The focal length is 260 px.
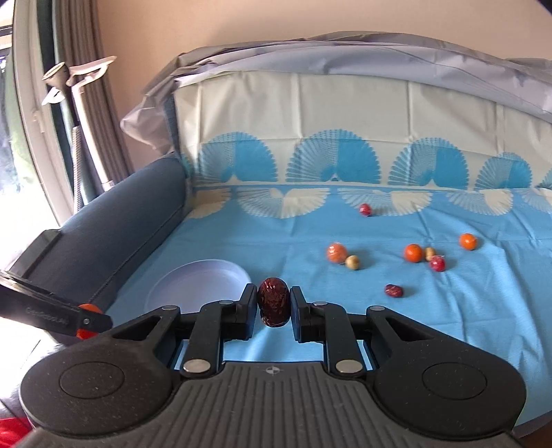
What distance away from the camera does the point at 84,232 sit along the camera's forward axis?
442mm

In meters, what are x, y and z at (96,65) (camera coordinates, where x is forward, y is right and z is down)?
(0.580, -0.598, -0.556)

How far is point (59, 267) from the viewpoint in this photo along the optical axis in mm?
359

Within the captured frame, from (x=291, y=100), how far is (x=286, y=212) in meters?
0.321

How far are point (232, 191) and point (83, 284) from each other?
51.5 cm

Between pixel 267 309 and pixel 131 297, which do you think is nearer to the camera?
pixel 267 309

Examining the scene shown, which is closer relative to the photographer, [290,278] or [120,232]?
[290,278]

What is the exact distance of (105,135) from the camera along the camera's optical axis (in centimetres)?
91.4

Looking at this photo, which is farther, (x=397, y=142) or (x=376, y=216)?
(x=397, y=142)

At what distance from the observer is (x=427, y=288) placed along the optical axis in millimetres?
386

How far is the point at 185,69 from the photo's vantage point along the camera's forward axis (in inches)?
27.03

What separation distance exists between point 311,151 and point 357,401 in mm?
720

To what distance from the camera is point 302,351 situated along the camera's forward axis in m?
0.334

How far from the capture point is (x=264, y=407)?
0.044 meters

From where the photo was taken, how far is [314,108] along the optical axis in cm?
66.1

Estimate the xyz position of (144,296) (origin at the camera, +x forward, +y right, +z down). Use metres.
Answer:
(0.458, -0.259, 0.130)

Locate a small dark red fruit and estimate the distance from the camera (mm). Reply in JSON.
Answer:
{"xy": [274, 302], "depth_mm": 128}

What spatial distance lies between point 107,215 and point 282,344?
0.469m
